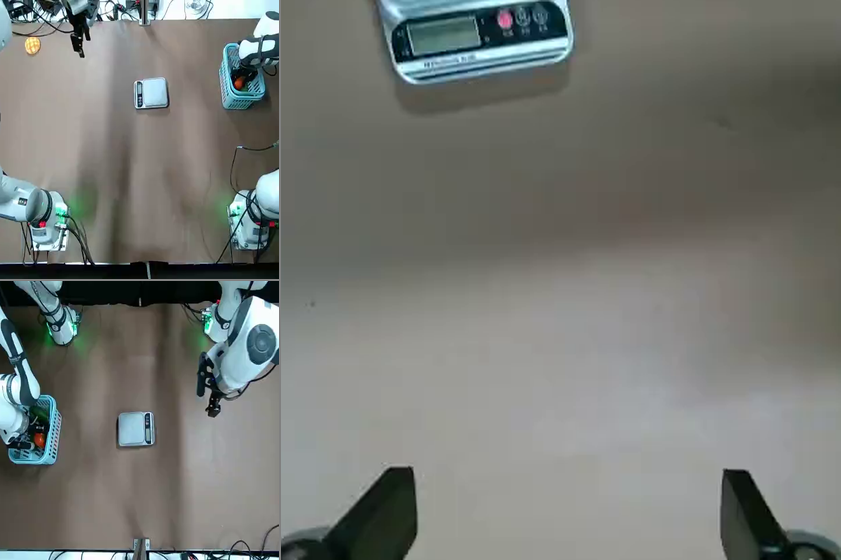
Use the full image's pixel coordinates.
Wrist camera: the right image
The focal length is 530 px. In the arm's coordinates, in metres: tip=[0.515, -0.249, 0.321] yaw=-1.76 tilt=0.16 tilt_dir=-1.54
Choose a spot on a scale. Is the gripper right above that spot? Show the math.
Scale: at (472, 22)
Where the gripper would land: (542, 331)
Gap right in the image ≈ -0.053 m
Gap up in the image ≈ 0.256 m
Image right, in the arm's axes = (cos(yaw), sin(yaw)) = (cos(-1.76), sin(-1.76)) = (-0.188, -0.982)
Image up, in the arm's axes = (-sin(yaw), cos(yaw)) = (0.982, -0.188)
Move = gap right · image right + gap up · image up = -0.053 · (-0.188, -0.982) + 0.256 · (0.982, -0.188) = (0.261, 0.004) m
Goal = tip + move = (0.515, -0.249) + (0.261, 0.004) = (0.776, -0.245) m
Length of the move = √(0.261² + 0.004²) = 0.261 m
Lined up (within 0.02 m)? 0.261 ≥ 0.02, so no
